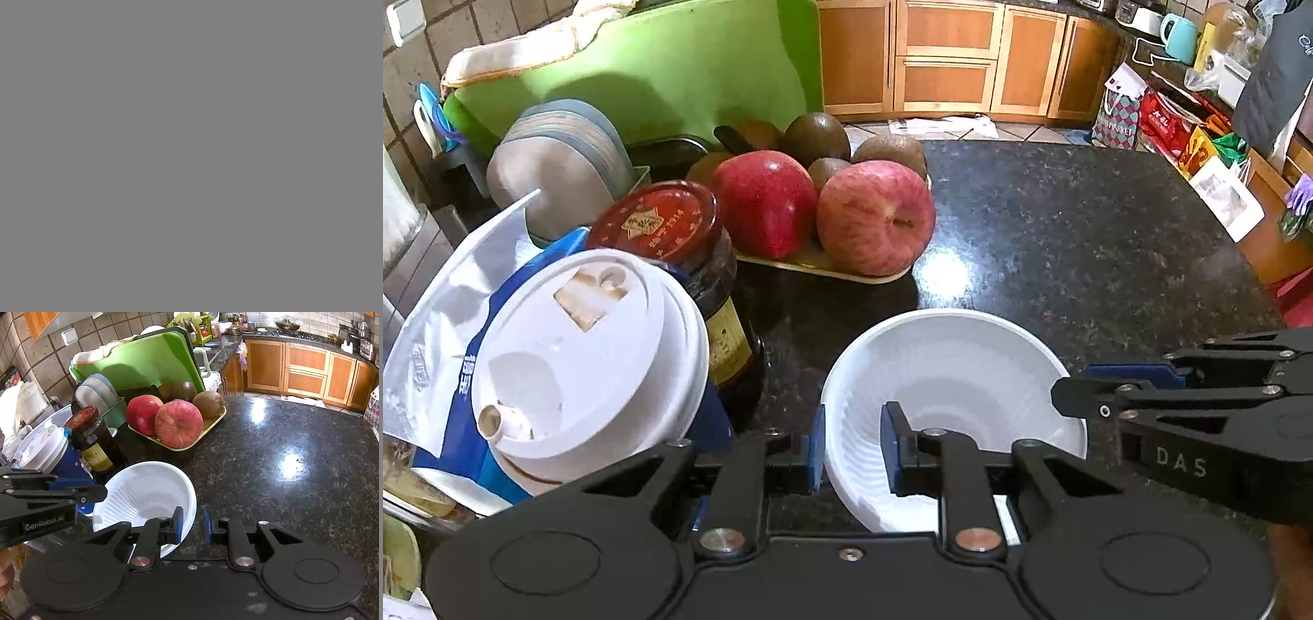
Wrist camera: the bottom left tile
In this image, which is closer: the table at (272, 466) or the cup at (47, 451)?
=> The cup
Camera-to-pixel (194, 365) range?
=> 38.2 centimeters
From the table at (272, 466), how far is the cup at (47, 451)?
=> 32.1 centimeters
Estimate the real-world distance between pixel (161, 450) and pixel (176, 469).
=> 15.1 centimeters
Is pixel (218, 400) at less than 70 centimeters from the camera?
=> Yes
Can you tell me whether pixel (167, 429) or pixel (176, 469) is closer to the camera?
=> Pixel (176, 469)
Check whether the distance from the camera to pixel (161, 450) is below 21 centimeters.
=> No
